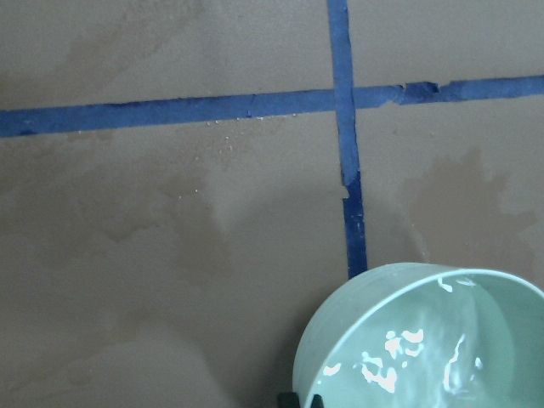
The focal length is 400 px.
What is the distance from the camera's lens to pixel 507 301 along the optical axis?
0.17m

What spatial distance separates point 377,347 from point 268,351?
0.170 feet

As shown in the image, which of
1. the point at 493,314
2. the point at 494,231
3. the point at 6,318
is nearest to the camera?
the point at 6,318

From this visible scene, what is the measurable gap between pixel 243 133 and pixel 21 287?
10.9 centimetres

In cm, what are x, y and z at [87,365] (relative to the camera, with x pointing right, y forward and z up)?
(-7.8, 16.6, -6.7)

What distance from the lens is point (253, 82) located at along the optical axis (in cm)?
17.1

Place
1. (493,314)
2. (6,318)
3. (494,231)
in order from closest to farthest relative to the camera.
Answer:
(6,318) < (493,314) < (494,231)

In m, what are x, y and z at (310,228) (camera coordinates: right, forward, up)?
(0.018, 0.185, -0.010)

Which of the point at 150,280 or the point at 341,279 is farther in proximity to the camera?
the point at 341,279

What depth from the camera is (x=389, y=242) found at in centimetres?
19.5

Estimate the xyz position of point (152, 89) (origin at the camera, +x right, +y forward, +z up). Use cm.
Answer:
(-4.9, 16.0, 4.7)

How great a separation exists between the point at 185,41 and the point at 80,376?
14.7 cm

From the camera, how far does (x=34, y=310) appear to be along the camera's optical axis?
158 mm

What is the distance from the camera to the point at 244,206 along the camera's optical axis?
0.576 feet

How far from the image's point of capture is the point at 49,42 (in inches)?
5.87

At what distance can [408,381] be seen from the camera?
0.19 metres

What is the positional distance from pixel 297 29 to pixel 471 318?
0.15 metres

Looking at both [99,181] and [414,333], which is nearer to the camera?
[99,181]

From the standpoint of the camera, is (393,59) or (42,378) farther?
(393,59)

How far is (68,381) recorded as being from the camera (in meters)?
0.17

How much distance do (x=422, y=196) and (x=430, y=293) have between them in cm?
4.7

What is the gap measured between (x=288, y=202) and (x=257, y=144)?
1.17 inches

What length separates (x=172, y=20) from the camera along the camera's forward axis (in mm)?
160
